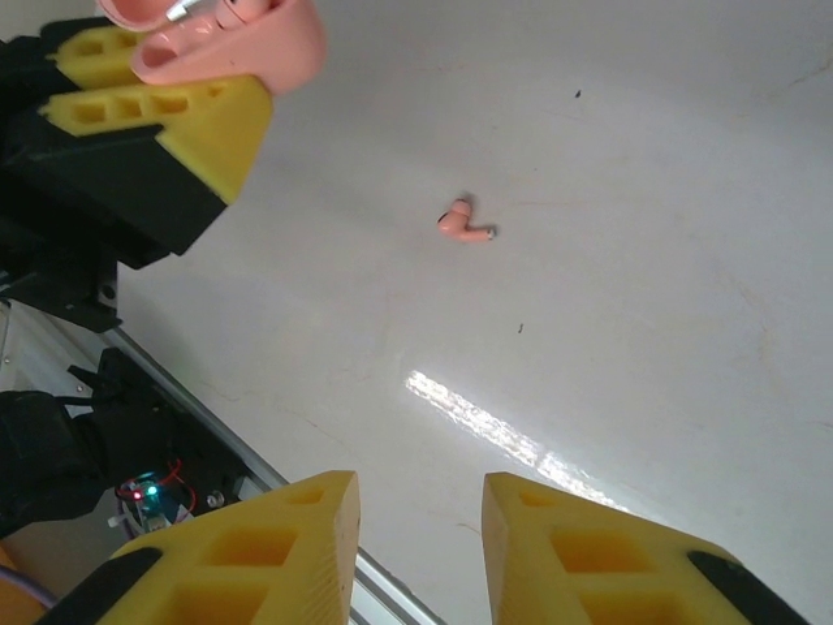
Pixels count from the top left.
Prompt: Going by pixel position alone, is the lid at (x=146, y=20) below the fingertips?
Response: no

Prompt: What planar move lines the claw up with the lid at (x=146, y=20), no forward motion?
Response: left: 3.4 inches / up: 3.3 inches

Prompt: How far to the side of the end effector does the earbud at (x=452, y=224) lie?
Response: right: 0.7 inches

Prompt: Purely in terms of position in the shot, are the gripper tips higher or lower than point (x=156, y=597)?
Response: higher

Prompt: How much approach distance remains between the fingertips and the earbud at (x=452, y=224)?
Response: 8.2 inches

